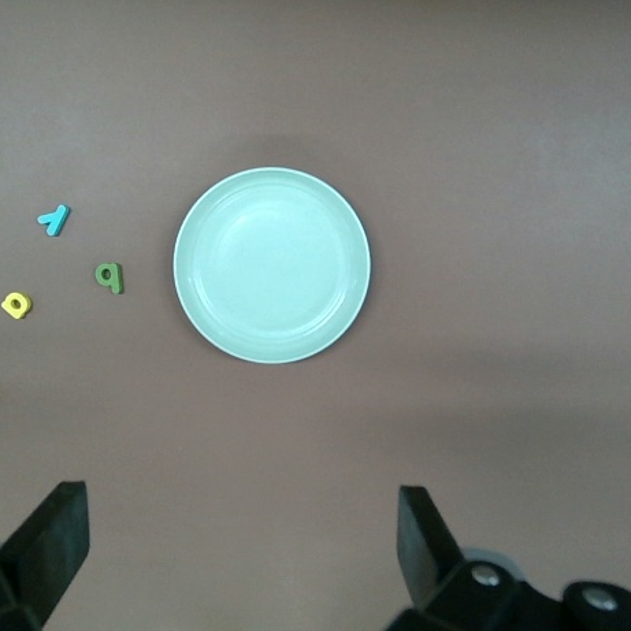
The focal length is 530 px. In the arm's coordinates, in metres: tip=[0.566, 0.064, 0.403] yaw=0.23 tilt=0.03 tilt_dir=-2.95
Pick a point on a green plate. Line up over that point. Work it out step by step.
Green plate: pixel (273, 264)
Spot straight below the gripper: (280, 317)
Offset right in the image ~ -0.006 m
Offset up in the image ~ 0.056 m
Image right, in the arm's axes = (cos(yaw), sin(yaw)) = (cos(0.23), sin(0.23)) = (0.974, 0.228)
Image up, in the arm's axes = (-sin(yaw), cos(yaw)) = (-0.228, 0.974)
Move = offset right * image right + offset up * image up = -0.006 * (0.974, 0.228) + 0.056 * (-0.228, 0.974) = (-0.019, 0.053) m
New position = tip + move = (0.566, 0.064) + (-0.019, 0.053) = (0.547, 0.117) m
Distance to move = sqrt((-0.019)**2 + 0.053**2) = 0.056 m
Lined up already (within 0.02 m)? 0.056 >= 0.02, so no
